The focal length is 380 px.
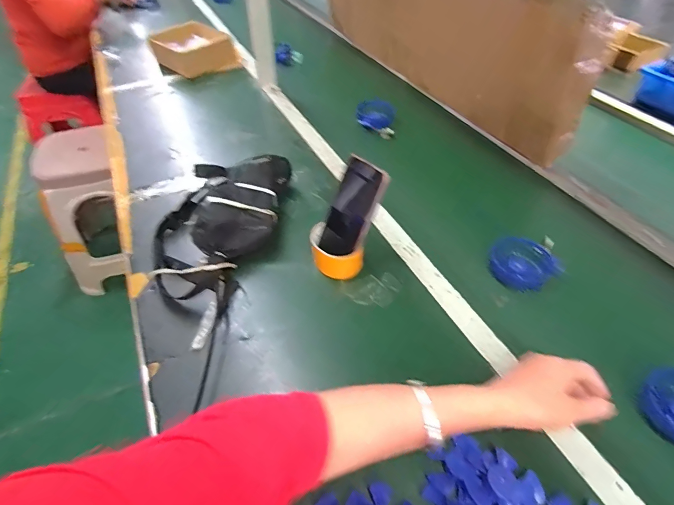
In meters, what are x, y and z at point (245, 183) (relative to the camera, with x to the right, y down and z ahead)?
(-0.149, -0.112, 0.633)

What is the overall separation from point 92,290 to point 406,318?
4.074 feet

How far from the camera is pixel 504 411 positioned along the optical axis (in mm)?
366

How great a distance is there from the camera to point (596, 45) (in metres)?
0.588

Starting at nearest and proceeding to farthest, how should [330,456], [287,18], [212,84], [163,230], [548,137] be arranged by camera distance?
[330,456], [163,230], [548,137], [212,84], [287,18]

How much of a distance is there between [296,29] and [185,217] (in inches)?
32.96

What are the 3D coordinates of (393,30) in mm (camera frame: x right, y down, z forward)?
(153, -596, 1045)

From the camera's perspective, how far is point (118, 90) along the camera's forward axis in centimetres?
103.0

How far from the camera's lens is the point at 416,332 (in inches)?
24.71

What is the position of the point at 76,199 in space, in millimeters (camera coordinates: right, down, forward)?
(-830, -168, 1231)

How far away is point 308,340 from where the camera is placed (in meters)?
0.635

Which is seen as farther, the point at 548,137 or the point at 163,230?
the point at 548,137

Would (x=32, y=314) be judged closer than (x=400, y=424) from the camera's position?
No

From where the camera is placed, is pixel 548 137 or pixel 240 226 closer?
pixel 240 226

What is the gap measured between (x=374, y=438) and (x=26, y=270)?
1.765 m

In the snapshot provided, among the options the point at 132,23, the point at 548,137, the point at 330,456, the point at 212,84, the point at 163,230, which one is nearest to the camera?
the point at 330,456

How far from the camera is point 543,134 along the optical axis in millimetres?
723

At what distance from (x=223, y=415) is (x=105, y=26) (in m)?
1.622

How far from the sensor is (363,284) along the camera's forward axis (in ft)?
1.911

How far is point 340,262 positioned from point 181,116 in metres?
0.686

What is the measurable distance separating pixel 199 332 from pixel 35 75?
1505 mm

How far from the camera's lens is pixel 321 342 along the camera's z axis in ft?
2.087

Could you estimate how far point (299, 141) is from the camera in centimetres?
84.0
